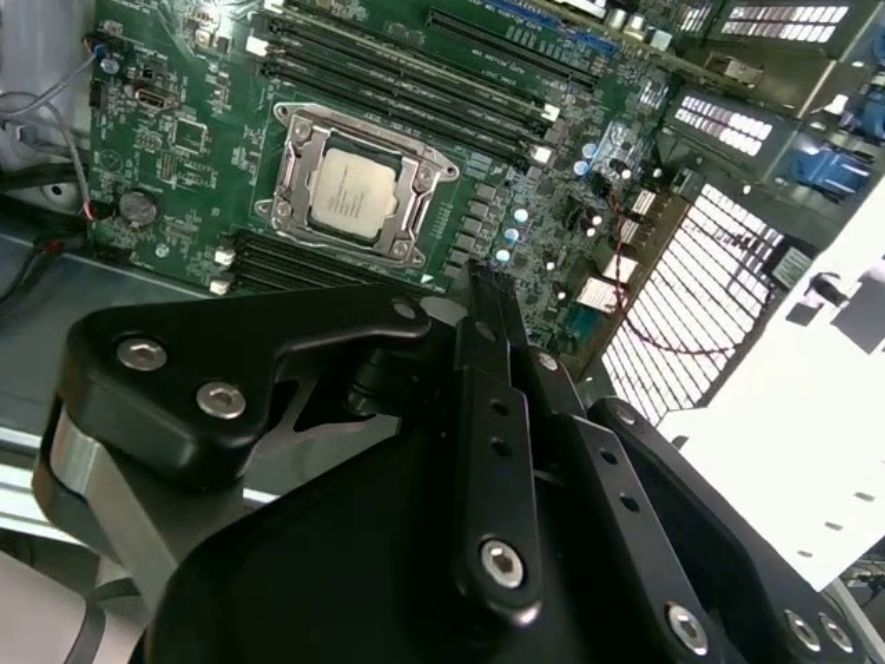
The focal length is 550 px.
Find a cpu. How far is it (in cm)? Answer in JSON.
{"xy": [354, 192], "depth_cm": 30.2}
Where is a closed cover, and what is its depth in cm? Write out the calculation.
Position in the image: (292, 165)
Opposite edges: (328, 246), (373, 124)
Apparent size = sqrt((373 - 328)^2 + (246 - 124)^2) = 130 px
Real size: about 7.3 cm
Depth = focal length * real size / apparent size = 550 * 7.3 / 130 = 30.9 cm
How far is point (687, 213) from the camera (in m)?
0.277
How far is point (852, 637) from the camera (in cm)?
8.2
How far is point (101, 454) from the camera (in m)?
0.073
